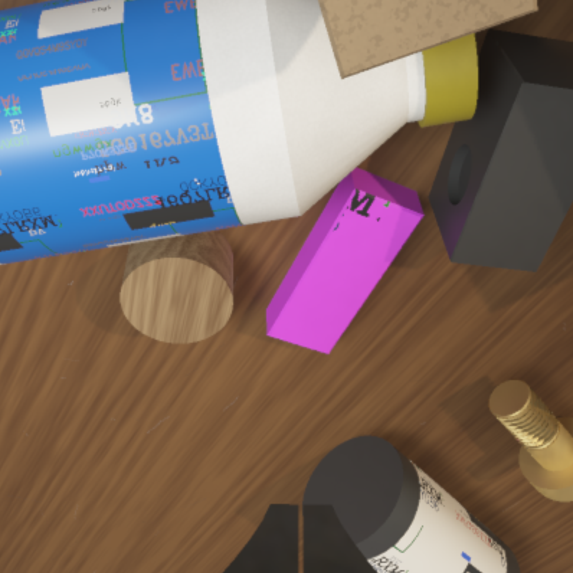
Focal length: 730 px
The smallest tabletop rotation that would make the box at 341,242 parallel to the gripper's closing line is 64 degrees.
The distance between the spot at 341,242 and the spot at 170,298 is 2.5 inches.
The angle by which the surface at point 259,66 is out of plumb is 55 degrees.
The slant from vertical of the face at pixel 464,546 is 29 degrees.
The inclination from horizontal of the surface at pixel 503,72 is 90 degrees.
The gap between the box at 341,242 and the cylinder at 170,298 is 0.8 inches.
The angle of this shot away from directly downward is 39 degrees.
